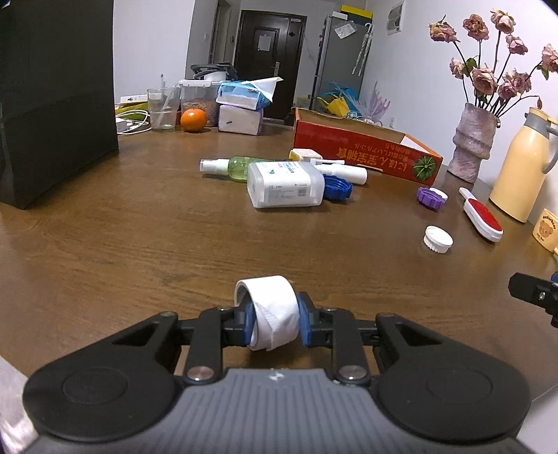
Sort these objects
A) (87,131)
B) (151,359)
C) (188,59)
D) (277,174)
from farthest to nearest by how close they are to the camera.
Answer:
(188,59)
(87,131)
(277,174)
(151,359)

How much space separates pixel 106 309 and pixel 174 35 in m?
2.986

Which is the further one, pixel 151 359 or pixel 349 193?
pixel 349 193

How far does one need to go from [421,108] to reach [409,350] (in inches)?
70.66

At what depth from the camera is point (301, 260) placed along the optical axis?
0.791 ft

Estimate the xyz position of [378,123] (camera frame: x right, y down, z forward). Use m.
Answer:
(0.900, -0.981, 2.074)

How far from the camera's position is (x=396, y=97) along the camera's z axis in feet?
5.707

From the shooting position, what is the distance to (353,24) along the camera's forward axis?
2248 millimetres

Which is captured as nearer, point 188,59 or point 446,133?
point 446,133

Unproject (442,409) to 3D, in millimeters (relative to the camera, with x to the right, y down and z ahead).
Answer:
(36, 39, 39)

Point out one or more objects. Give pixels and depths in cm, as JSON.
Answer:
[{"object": "white tape roll", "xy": [271, 310], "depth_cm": 12.9}, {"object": "wooden table", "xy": [139, 244], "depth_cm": 22.4}]

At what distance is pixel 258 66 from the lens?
4031mm

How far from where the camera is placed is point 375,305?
0.673 feet

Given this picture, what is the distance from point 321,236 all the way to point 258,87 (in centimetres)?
45.3

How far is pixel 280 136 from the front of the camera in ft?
2.042

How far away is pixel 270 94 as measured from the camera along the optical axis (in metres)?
0.591

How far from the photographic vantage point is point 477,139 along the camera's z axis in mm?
564

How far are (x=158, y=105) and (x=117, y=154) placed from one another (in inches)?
7.27
